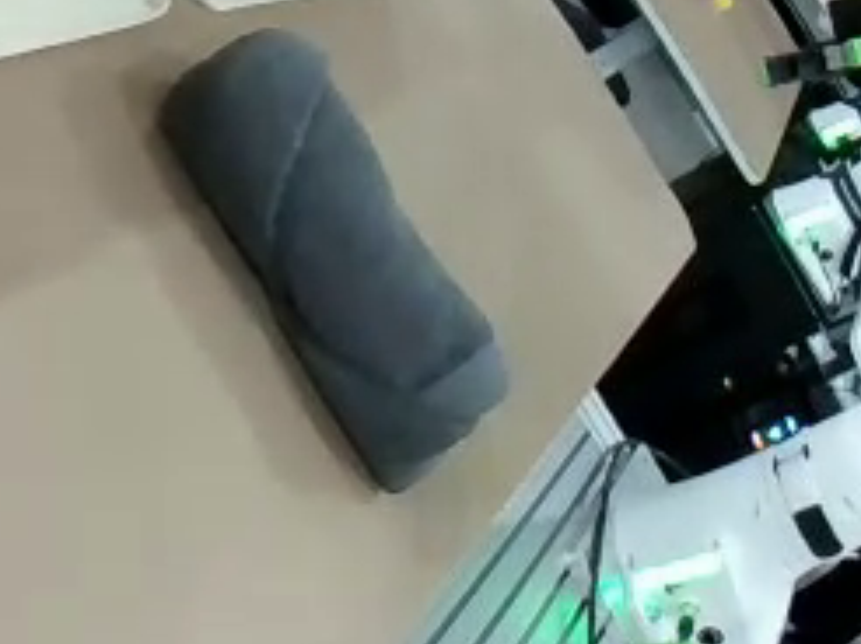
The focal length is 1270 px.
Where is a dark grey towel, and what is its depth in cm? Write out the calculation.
Location: (397, 348)
Opposite edges: (217, 57), (457, 444)
Size in pixels = sqrt((457 - 217)^2 + (444 - 57)^2) = 455 px
True size ≈ 20.7 cm
Depth = focal length * true size / size in pixels = 1270 * 20.7 / 455 = 57.8 cm
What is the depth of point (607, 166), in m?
1.037
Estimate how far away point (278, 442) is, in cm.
56.4
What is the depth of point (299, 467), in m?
0.566
